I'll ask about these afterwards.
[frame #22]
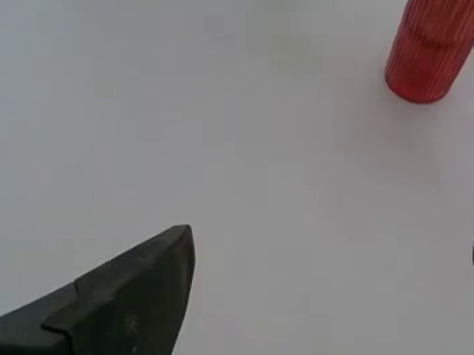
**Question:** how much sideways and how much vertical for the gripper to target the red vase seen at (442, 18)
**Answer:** right 0.077 metres, then up 0.049 metres

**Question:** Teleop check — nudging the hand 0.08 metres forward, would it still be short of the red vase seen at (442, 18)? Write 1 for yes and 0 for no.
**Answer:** 1

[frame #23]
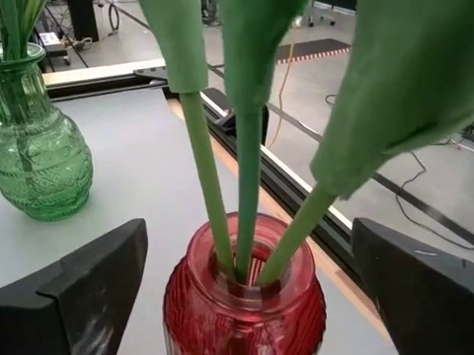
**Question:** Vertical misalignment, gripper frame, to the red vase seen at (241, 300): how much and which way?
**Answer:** down 0.004 metres

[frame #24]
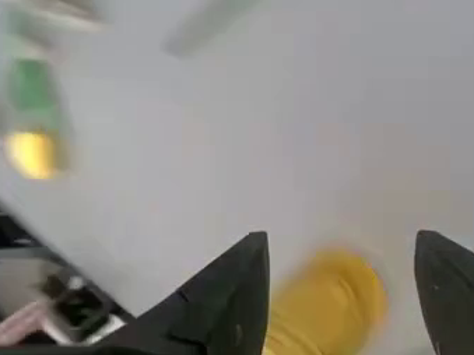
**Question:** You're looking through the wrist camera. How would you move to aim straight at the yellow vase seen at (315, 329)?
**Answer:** left 0.002 metres, then down 0.115 metres

